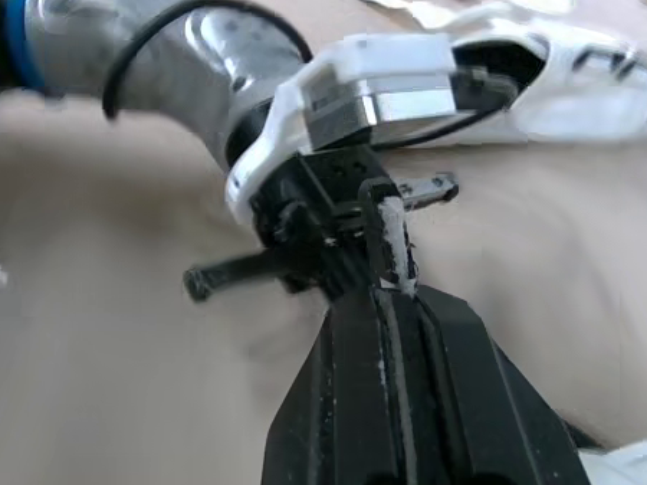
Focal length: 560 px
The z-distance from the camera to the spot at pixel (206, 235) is 10.6 inches.
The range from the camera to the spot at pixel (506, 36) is 13.5 inches.
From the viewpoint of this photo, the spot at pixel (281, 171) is 8.2 inches away.
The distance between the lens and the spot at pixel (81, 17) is 9.7 inches.
